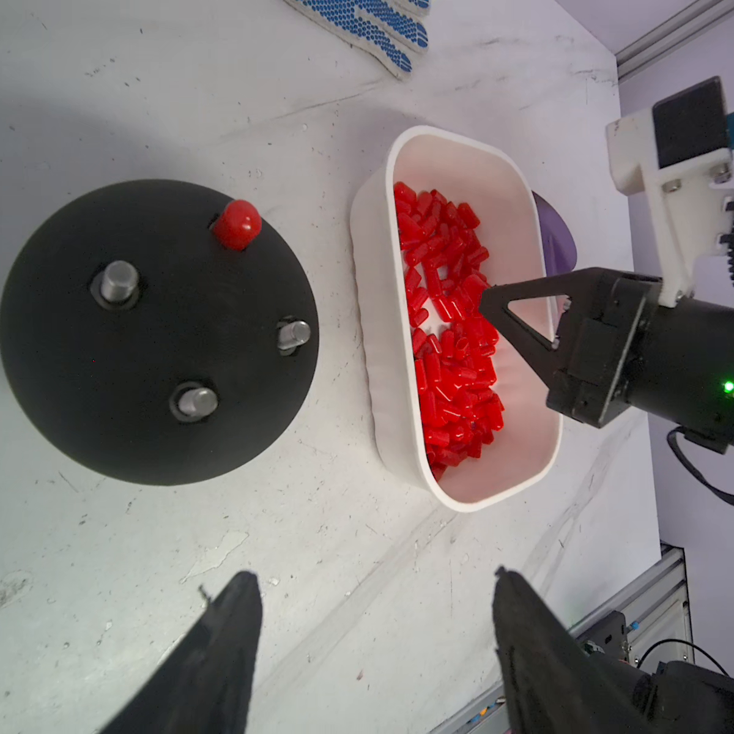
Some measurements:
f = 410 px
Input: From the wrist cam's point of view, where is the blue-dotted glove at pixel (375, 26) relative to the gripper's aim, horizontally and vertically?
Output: 0.7 cm left and 16.5 cm up
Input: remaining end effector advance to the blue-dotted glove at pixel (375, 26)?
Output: 35.2 cm
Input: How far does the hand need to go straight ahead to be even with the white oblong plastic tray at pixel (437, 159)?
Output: 28.2 cm
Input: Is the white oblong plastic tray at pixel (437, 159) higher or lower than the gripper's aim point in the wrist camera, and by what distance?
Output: 7.5 cm up
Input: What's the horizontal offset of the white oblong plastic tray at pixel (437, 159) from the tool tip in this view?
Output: 4.0 cm right
